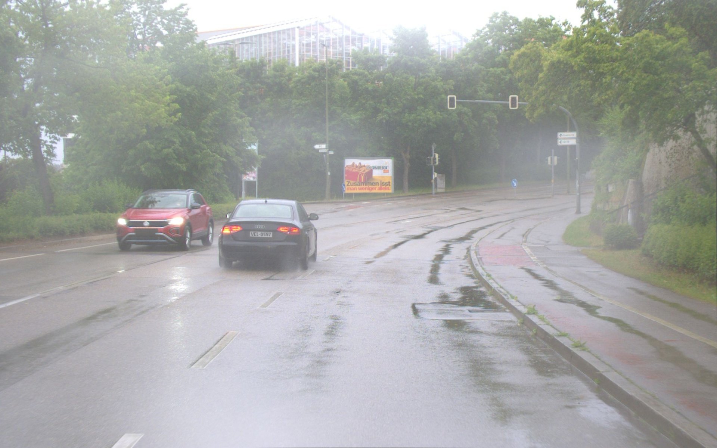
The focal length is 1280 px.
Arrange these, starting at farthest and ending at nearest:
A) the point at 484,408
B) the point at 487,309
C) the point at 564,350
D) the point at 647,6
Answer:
the point at 647,6 > the point at 487,309 > the point at 564,350 > the point at 484,408

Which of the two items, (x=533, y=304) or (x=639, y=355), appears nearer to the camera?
(x=639, y=355)

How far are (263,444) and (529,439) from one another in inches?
65.7

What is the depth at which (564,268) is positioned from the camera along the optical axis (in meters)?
24.8

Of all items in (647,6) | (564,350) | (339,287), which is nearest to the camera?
(564,350)

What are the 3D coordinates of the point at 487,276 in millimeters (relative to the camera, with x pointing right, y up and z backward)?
(2494, -1067, -24207)

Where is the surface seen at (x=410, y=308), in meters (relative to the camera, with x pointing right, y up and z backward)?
(0.72, -1.18, -16.99)

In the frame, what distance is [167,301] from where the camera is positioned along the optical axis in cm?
1726

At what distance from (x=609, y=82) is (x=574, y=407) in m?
12.5

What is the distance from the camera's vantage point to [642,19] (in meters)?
24.2

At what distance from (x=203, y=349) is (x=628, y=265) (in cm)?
1495

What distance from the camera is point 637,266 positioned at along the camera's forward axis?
25.3 metres

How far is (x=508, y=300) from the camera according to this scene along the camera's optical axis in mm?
18730

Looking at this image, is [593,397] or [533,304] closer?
[593,397]

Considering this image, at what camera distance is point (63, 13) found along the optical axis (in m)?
37.9

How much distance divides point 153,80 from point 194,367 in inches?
1232

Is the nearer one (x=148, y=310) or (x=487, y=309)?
(x=148, y=310)

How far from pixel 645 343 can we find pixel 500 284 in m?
8.79

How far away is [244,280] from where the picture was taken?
21.7m

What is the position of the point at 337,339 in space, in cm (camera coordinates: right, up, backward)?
(-19, -124, -1331)

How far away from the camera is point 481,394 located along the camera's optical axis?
391 inches

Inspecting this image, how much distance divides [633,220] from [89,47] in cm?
1618

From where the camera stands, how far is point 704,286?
758 inches
